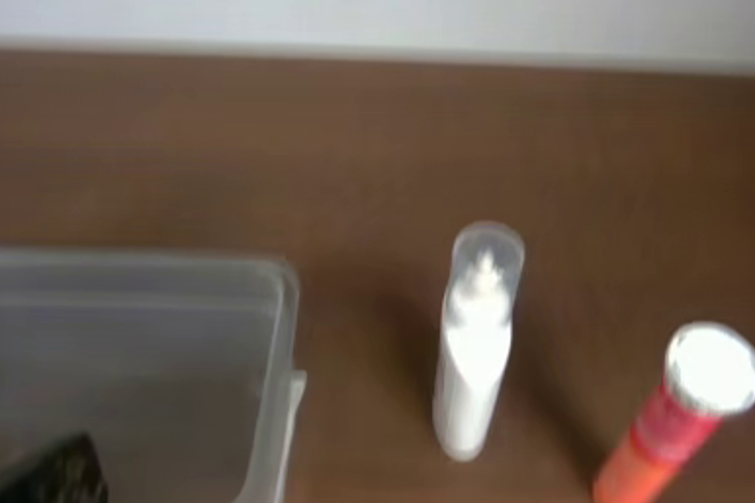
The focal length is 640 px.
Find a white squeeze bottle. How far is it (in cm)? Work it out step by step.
Location: (486, 267)
Opposite edges: (442, 336), (510, 347)
Size in pixels = √((510 - 442)² + (347 - 336)²) = 69 px
Physical size ≈ 3.0 cm
Distance = focal length · physical size / size in pixels = 640 · 3.0 / 69 = 27.8 cm
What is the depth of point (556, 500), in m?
0.33
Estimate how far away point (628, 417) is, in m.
0.37
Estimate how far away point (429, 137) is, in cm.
52.9
